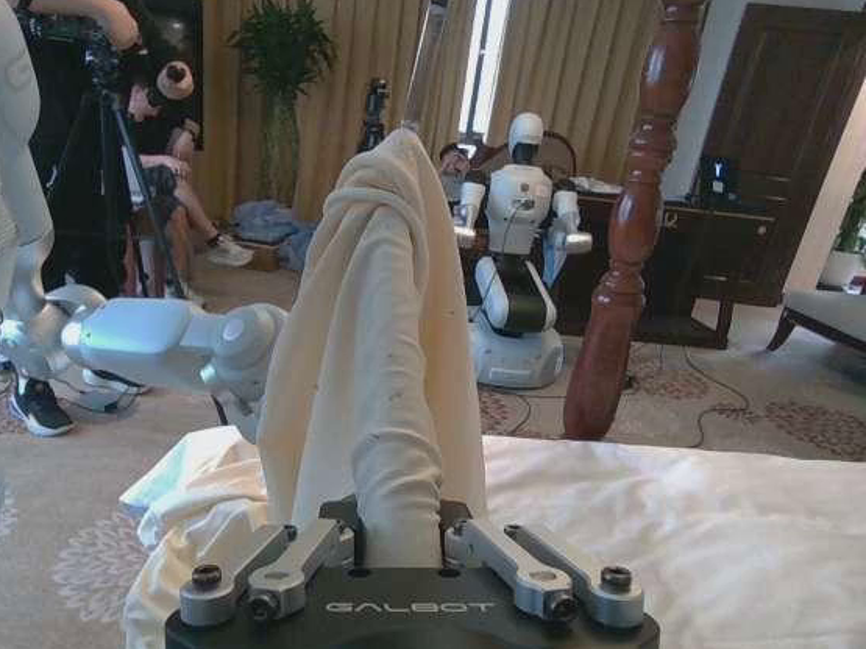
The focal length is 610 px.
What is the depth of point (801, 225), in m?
4.60
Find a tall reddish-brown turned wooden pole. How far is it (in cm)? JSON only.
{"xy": [593, 392], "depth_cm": 111.1}
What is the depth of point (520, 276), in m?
2.82
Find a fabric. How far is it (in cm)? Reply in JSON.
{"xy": [743, 545], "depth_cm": 77.8}
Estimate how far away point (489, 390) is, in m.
2.77
